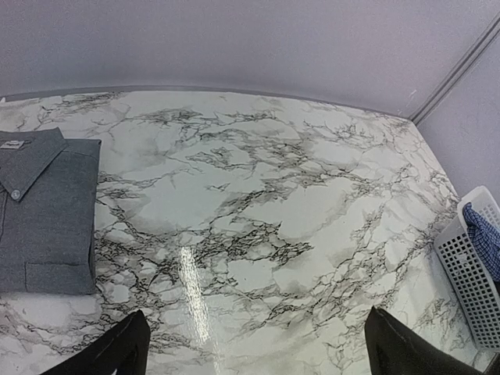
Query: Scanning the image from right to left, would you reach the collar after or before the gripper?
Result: After.
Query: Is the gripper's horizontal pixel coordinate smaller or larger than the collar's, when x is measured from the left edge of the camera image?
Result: Larger.
